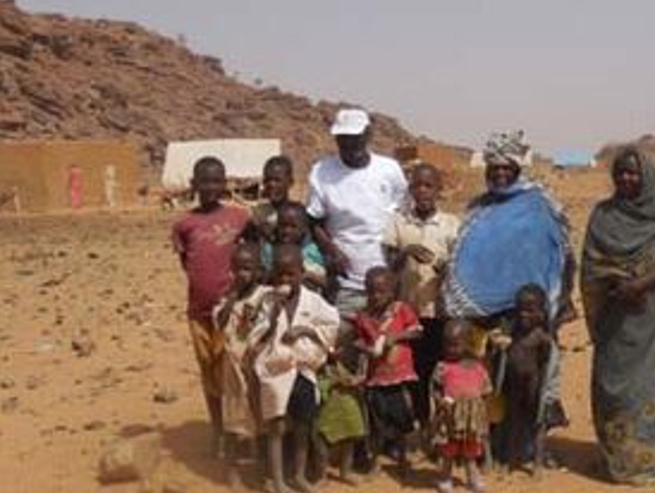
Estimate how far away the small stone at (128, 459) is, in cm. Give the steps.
Edges: (97, 460), (158, 460)
True size ≈ 28.4 cm
Apparent size = 158 - 97 = 61 px
Focal length ≈ 1130 px
Depth = focal length * true size / apparent size = 1130 * 28.4 / 61 = 526.1 cm
